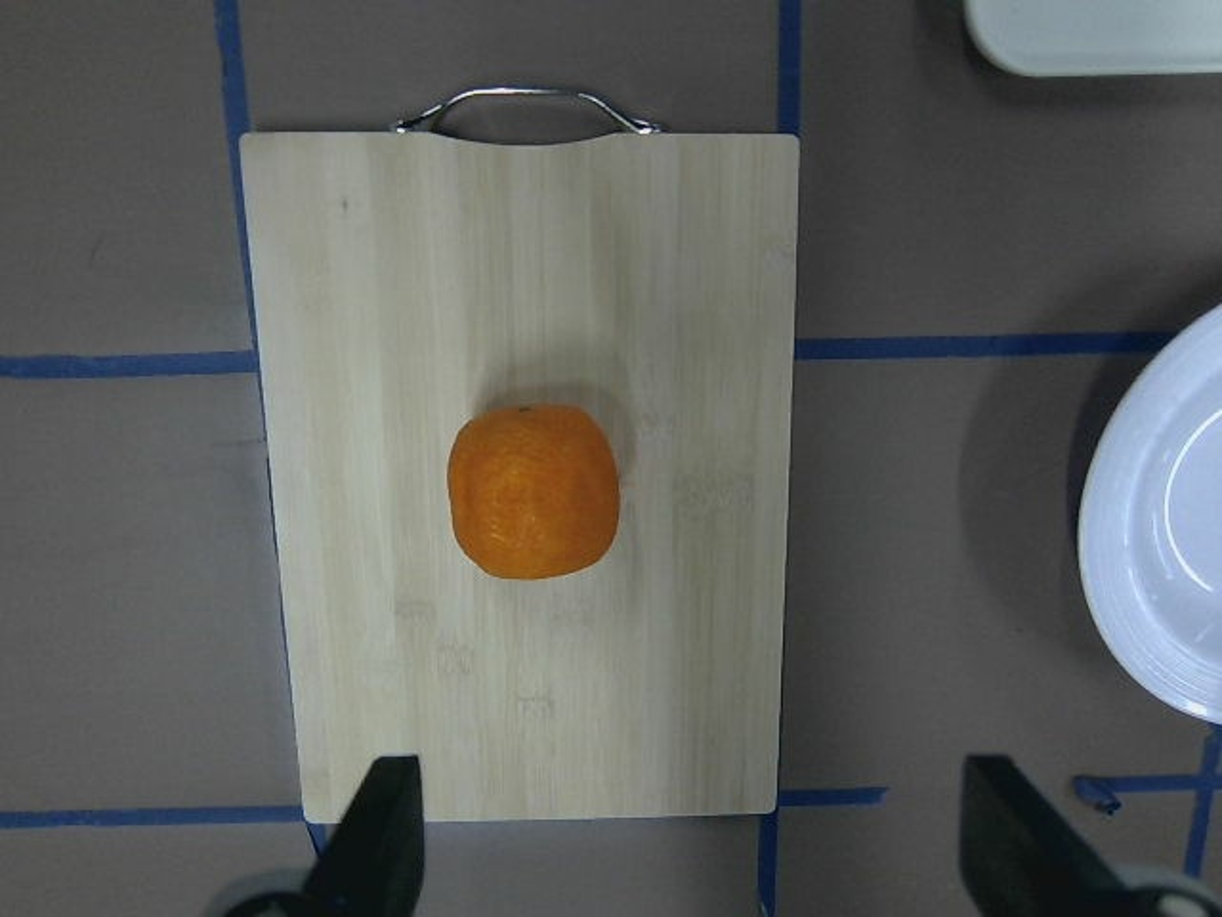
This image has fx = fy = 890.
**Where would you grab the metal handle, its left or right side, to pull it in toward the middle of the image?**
Right

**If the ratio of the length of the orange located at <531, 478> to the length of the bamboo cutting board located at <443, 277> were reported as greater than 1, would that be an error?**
Yes

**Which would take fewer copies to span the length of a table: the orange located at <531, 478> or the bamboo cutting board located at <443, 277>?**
The bamboo cutting board

